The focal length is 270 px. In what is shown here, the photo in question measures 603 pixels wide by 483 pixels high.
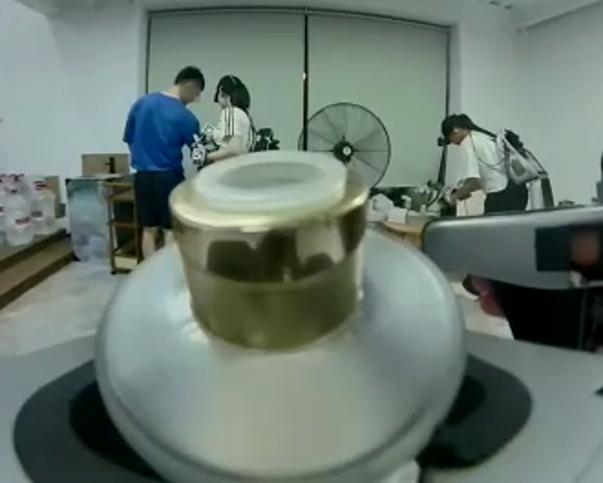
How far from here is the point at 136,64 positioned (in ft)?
6.64

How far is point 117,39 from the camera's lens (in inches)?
74.30

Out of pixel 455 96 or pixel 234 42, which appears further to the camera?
pixel 455 96

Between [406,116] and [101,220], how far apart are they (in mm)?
3245

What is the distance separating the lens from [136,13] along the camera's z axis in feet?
5.98

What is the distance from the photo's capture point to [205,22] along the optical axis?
7.006 feet

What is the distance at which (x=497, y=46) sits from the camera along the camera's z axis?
95.84 inches

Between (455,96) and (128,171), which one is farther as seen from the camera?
(455,96)

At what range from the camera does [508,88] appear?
263.6 centimetres

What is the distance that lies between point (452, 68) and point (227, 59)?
254.7 cm

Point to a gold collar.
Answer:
(269, 257)

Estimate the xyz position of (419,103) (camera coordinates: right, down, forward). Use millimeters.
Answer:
(1371, -1505, 2762)

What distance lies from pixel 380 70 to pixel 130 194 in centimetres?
276.4

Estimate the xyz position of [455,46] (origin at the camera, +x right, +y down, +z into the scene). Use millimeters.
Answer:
(1835, -2114, 2461)

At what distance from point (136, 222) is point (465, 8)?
13.113 ft

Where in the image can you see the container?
(280, 363)

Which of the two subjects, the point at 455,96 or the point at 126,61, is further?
the point at 455,96

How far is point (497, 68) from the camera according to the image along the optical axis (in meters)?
2.53

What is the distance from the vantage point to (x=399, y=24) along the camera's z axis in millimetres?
2407
